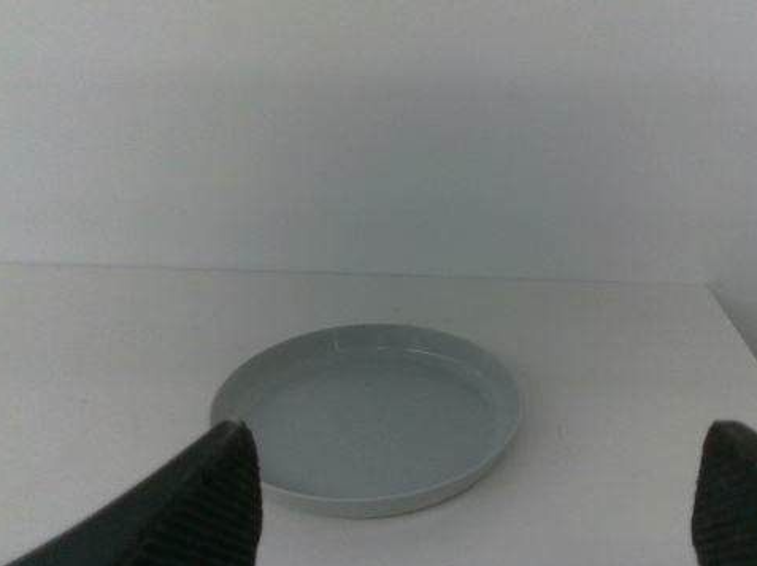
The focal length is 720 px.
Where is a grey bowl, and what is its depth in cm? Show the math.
Position in the image: (375, 405)
Edge pixels: (213, 421), (518, 421)
Apparent span = 518 − 213 = 305 px
True span ≈ 18.4 cm
Distance = focal length × true span ÷ apparent span = 720 × 18.4 ÷ 305 = 43.4 cm
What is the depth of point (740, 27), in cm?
55.9
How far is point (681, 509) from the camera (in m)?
0.381
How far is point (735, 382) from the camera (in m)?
0.504
